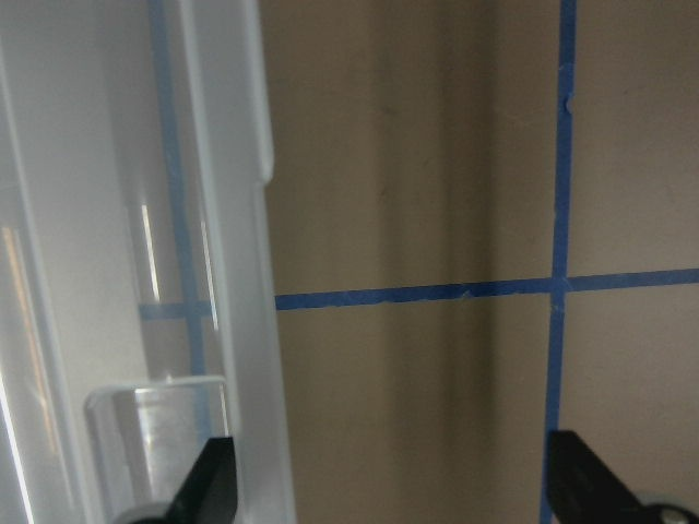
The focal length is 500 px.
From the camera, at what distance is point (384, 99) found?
30.0 centimetres

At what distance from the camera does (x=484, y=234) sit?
1.056 ft

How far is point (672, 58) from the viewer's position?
0.307 meters

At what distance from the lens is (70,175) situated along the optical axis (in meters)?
0.295

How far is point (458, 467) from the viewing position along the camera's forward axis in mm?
357

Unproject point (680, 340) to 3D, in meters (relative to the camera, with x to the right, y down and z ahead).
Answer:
(0.225, 0.056, 0.348)

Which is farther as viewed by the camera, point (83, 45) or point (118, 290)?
point (118, 290)

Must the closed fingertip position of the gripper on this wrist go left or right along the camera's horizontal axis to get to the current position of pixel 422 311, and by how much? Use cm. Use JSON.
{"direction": "right", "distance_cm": 3.2}

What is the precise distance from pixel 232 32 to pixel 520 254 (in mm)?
221

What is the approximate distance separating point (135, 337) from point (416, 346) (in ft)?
0.592

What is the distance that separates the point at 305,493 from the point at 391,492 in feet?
0.199

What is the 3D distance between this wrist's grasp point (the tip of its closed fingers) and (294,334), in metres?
0.175

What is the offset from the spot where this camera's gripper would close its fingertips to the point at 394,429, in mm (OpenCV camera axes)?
(16, 58, 187)

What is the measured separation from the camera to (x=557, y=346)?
342mm

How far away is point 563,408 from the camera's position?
0.352 m

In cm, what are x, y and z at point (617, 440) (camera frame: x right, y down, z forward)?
(18.8, 13.1, 36.1)

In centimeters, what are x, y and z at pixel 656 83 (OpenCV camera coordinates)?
(18.5, -10.8, 30.9)

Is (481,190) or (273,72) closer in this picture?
(273,72)

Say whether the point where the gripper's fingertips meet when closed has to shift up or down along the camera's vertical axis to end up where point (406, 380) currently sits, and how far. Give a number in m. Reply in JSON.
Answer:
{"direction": "down", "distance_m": 0.022}

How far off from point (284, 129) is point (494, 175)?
132mm

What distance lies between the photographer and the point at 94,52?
0.927 ft

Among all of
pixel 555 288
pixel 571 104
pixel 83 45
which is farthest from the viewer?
pixel 555 288

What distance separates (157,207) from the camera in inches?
11.95

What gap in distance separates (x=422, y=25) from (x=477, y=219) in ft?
0.395

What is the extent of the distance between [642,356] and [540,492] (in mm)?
123

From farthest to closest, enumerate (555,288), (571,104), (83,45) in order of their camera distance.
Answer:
(555,288)
(571,104)
(83,45)

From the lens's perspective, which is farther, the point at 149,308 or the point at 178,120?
the point at 149,308
